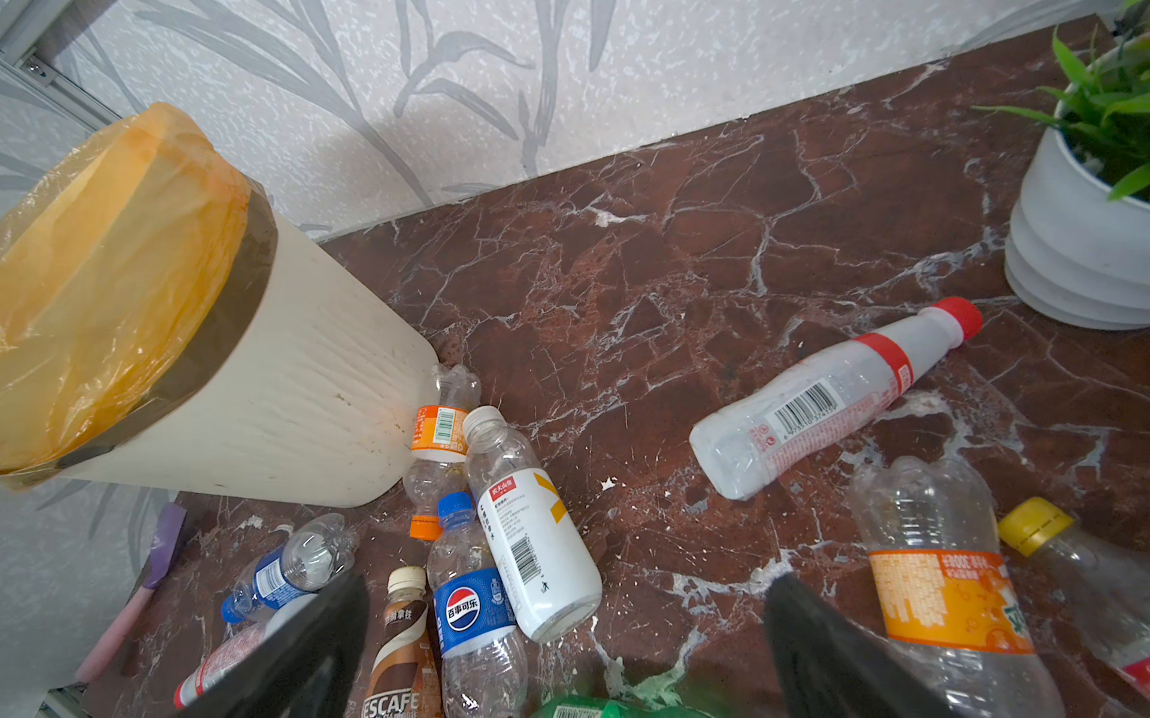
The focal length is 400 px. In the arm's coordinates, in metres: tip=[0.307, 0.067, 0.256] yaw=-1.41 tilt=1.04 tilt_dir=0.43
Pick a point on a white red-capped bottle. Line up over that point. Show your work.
White red-capped bottle: at (828, 398)
Going straight down, the gripper lands at: (704, 603)
Gap right in the image ≈ 0.103 m
Gap up in the image ≈ 0.109 m
Image right, in the arm's axes = (cos(yaw), sin(yaw)) = (cos(-1.41), sin(-1.41)) = (0.160, -0.987)
Image up, in the arm's axes = (-sin(yaw), cos(yaw)) = (0.987, 0.160)
Move = gap right · image right + gap up · image up = 0.103 · (0.160, -0.987) + 0.109 · (0.987, 0.160) = (0.124, -0.084) m
New position = tip + move = (0.307, 0.067) + (0.124, -0.084) = (0.431, -0.017) m
Length of the move = √(0.124² + (-0.084)²) = 0.150 m
Lined up before the move (within 0.02 m)? 0.150 ≥ 0.02, so no
